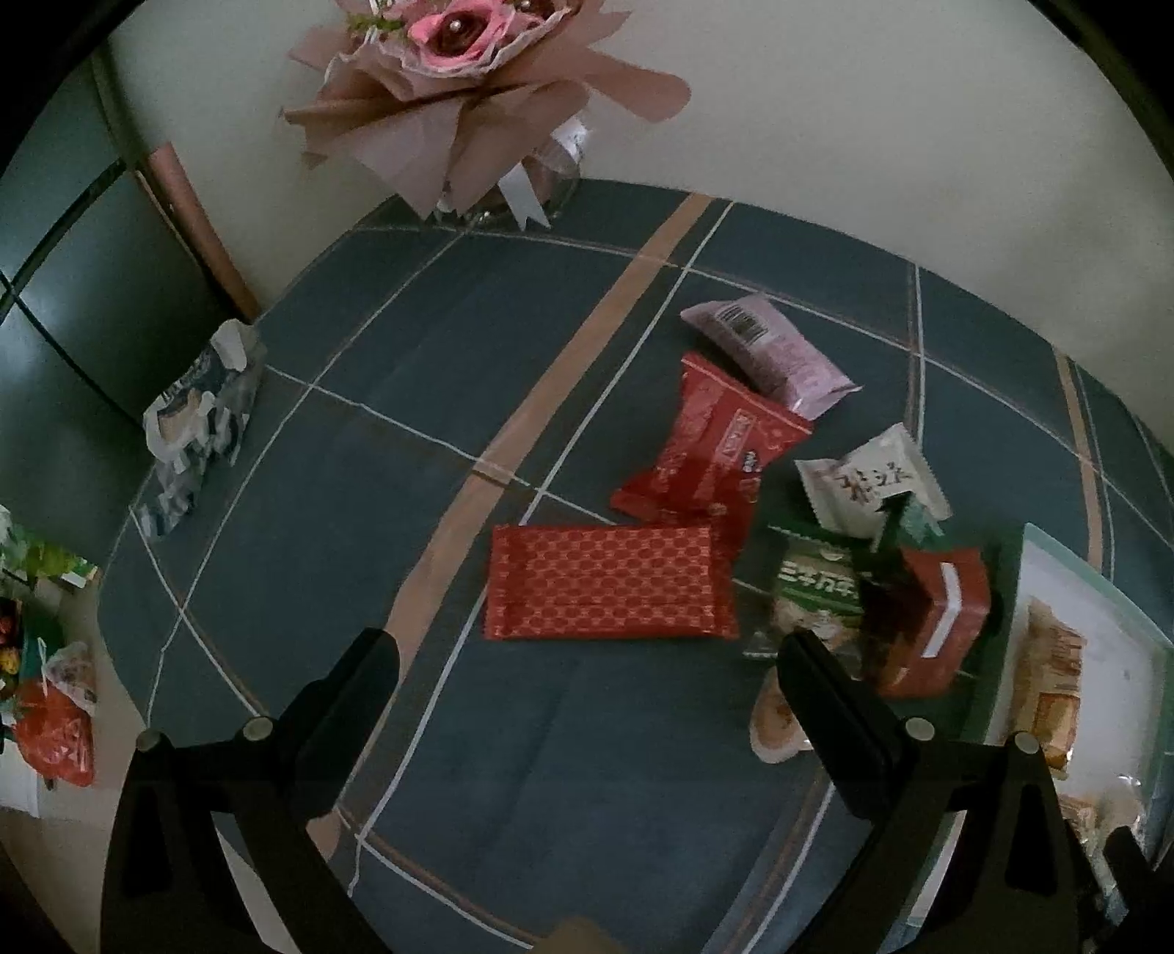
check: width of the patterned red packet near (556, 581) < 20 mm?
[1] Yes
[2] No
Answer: 2
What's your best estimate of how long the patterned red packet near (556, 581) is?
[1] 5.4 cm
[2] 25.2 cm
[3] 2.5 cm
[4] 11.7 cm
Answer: 4
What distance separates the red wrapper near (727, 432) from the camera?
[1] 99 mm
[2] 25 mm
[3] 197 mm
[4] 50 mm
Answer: 3
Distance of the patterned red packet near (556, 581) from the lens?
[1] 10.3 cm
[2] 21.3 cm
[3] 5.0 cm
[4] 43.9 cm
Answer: 2
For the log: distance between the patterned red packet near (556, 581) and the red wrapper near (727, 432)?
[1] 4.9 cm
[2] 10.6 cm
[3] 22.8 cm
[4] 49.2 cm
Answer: 2
